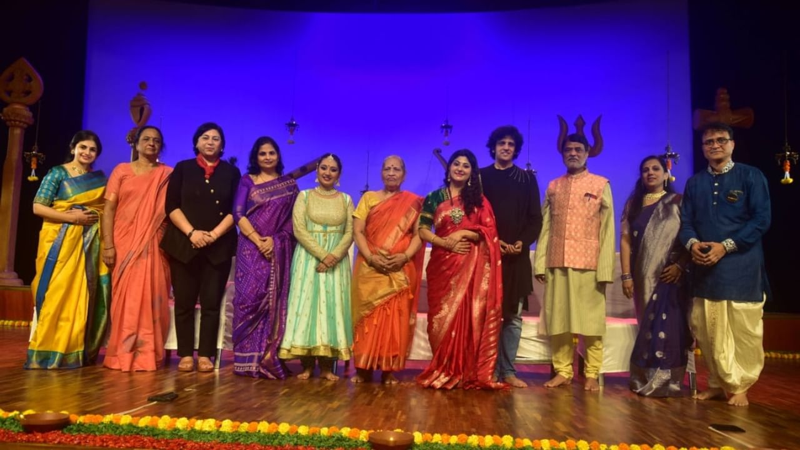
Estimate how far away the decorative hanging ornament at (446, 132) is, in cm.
713.3
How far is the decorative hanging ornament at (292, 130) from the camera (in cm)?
718.8
